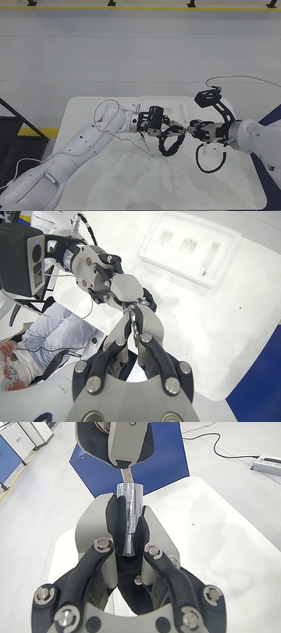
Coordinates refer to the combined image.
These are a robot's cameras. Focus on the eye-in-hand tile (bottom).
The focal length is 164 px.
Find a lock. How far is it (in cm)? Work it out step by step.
Location: (130, 499)
Edge pixels: (129, 482), (129, 556)
Span in pixels = 556 − 482 = 74 px
Real span ≈ 5.0 cm
Distance from the camera = focal length × real span ÷ span in pixels = 164 × 5.0 ÷ 74 = 11.1 cm
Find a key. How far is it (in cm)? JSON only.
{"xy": [126, 474], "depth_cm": 11.7}
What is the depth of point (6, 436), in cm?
433.0
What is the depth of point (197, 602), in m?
0.07
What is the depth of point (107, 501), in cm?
11.1
